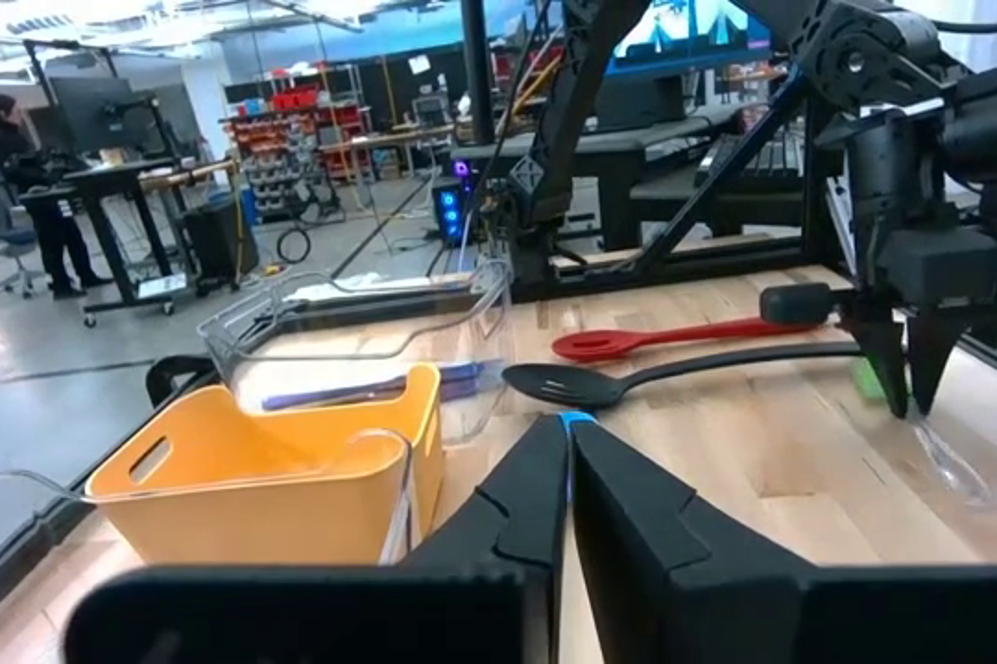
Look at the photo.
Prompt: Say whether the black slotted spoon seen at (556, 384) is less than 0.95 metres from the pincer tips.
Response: Yes

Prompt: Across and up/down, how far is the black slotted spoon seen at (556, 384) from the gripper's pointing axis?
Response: 0.027 metres to the right / 0.158 metres down

